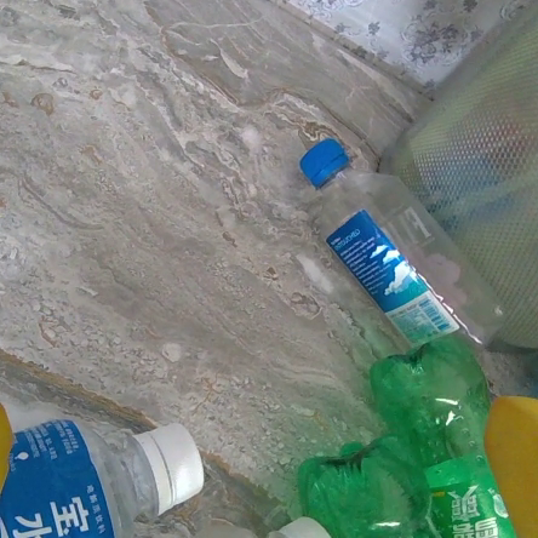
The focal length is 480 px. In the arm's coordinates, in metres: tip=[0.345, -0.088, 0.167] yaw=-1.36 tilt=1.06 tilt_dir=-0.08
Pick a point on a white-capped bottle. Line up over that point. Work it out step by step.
White-capped bottle: at (106, 478)
Spot straight below the gripper: (123, 473)
Error right in the image ≈ -0.007 m
Error up in the image ≈ -0.003 m
Image right, in the arm's axes = (cos(yaw), sin(yaw)) = (cos(-1.36), sin(-1.36)) = (0.209, -0.978)
Image up, in the arm's axes = (-sin(yaw), cos(yaw)) = (0.978, 0.209)
Move = error right × image right + error up × image up = -0.007 × (0.209, -0.978) + (-0.003) × (0.978, 0.209) = (-0.004, 0.006) m
Goal = tip + move = (0.345, -0.088) + (-0.004, 0.006) = (0.341, -0.082) m
Distance to move = √((-0.004)² + 0.006²) = 0.007 m
Lined up before the move (within 0.02 m)? 0.007 < 0.02, so yes
